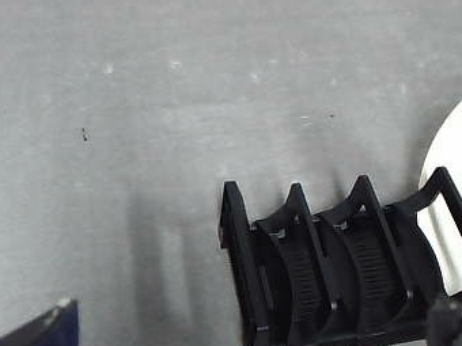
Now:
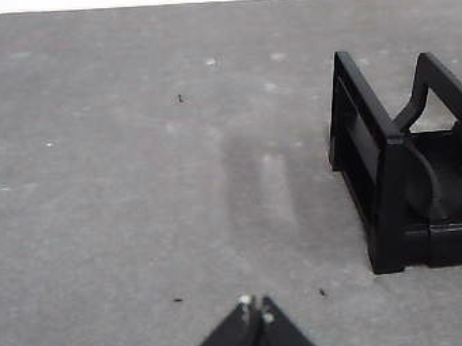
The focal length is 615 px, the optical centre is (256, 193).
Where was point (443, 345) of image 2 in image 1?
out of view
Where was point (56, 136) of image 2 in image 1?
out of view
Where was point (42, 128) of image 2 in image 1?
out of view
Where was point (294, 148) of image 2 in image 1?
[189, 217]
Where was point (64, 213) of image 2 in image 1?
out of view
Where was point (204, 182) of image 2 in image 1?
[114, 264]
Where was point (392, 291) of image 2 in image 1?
out of view
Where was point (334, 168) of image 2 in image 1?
[222, 246]
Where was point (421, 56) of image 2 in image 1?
[294, 186]
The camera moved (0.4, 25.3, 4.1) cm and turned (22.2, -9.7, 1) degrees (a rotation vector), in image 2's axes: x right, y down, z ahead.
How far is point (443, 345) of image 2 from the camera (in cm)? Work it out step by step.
In image 1: out of view, so can't triangulate
Depth: about 28.2 cm
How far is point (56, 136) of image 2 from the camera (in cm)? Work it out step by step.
In image 1: out of view, so can't triangulate
Depth: about 47.1 cm
